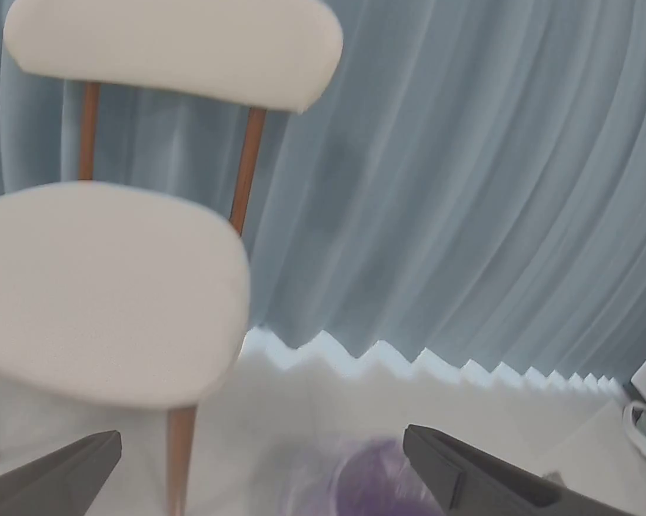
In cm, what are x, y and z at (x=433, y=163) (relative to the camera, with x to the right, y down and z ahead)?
(27.2, -22.7, 72.9)

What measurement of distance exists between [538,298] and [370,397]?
2.015ft

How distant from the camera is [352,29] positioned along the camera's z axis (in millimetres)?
547

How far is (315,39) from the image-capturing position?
37.6 centimetres

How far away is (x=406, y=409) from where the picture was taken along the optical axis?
85.1 cm

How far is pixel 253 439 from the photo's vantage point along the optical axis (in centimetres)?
61.9

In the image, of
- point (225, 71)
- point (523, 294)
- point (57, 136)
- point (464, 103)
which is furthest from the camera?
point (523, 294)

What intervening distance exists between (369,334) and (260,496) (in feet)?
1.829

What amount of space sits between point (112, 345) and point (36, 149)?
1.997 feet

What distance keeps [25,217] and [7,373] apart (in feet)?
0.782

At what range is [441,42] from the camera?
1.877 feet

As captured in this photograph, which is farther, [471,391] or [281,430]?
[471,391]

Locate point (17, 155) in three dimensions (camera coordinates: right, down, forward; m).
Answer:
(-0.633, -0.244, 0.434)

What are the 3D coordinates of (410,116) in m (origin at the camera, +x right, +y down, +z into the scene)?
(0.194, -0.303, 0.634)

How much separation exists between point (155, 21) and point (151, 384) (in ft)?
1.514

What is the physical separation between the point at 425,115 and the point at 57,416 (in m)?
1.064

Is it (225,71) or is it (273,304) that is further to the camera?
(273,304)

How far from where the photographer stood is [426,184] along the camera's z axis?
0.751 metres

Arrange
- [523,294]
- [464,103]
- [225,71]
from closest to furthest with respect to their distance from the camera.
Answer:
[225,71], [464,103], [523,294]

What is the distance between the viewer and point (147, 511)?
39.0 cm

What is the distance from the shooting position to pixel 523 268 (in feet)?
2.903

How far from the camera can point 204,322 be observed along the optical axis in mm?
261
